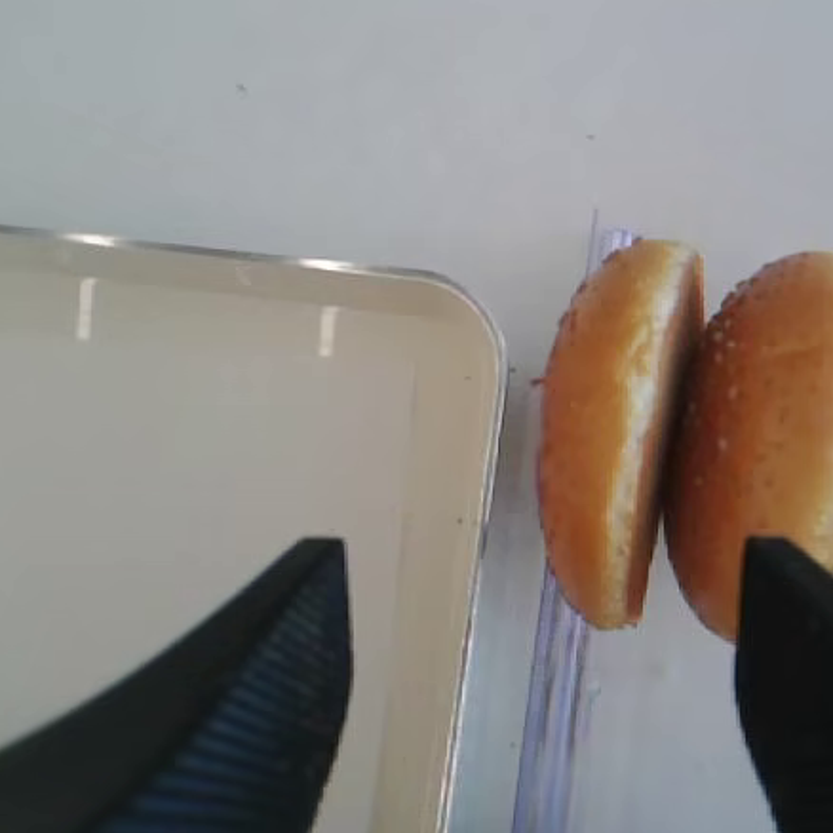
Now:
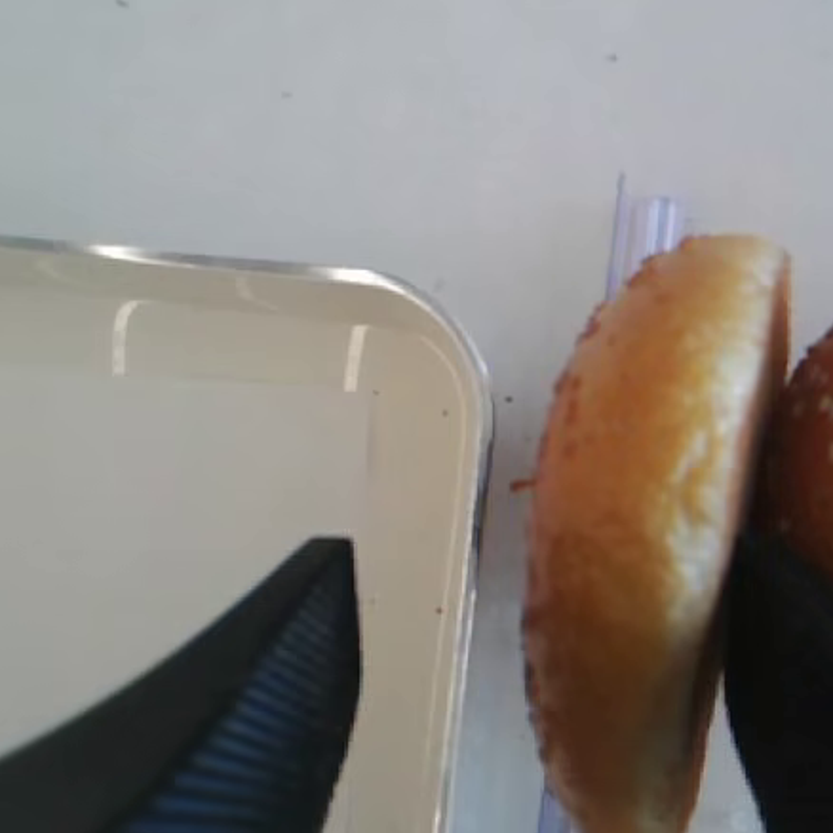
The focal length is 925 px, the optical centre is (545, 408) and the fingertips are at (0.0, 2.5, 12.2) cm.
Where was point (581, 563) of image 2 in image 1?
[575, 406]
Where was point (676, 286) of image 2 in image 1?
[631, 258]
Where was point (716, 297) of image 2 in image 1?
[653, 263]
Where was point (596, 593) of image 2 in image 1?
[584, 420]
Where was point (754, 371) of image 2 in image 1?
[674, 301]
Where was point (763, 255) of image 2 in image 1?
[682, 248]
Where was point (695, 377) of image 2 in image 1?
[641, 300]
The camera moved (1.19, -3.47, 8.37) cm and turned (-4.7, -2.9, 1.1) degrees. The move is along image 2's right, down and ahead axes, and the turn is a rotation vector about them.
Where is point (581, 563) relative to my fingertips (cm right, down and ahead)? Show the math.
Match in image 1: (575, 406)
Lens distortion: small
With the camera's turn undone = (575, 406) rotated by (4.7, 2.9, -1.1) degrees = (621, 329)
Shift in y = 329 − 563 = -234 px
Pixels from centre = 329 − 408 = -79 px
Depth = (focal length × move down − pixels from centre × move ahead) / shift = (925 × (-3.47) − (-79) × 8.37) / (-234) = (-3209.75 − (-661.23)) / (-234) = -2548.52 / (-234) = 10.9 cm
Right of the camera = (x − centre x) × depth / focal length = (581 − 545) × 10.9 / 925 = 0.4 cm
Down from the camera = (y − centre y) × depth / focal length = (563 − 408) × 10.9 / 925 = 1.8 cm
From the fingertips = (right, down, depth) − fingertips = (0.4, 1.8, 10.9) − (0.0, 2.5, 12.2) = (0.4, -0.7, -1.3) cm
If I closed now, would that point be between the fingertips? maybe
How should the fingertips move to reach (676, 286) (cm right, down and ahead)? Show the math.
Match in image 1: (631, 258)
Lens distortion: small
With the camera's turn undone = (631, 258) rotated by (4.7, 2.9, -1.1) degrees = (677, 176)
Shift in y = 176 − 286 = -110 px
Pixels from centre = 176 − 408 = -232 px
Depth = (focal length × move down − pixels from centre × move ahead) / shift = (925 × (-3.47) − (-232) × 8.37) / (-110) = (-3209.75 − (-1941.84)) / (-110) = -1267.91 / (-110) = 11.5 cm
Right of the camera = (x − centre x) × depth / focal length = (676 − 545) × 11.5 / 925 = 1.6 cm
Down from the camera = (y − centre y) × depth / focal length = (286 − 408) × 11.5 / 925 = -1.5 cm
From the fingertips = (right, down, depth) − fingertips = (1.6, -1.5, 11.5) − (0.0, 2.5, 12.2) = (1.6, -4.0, -0.7) cm
If I closed now, would that point be between the fingertips? no
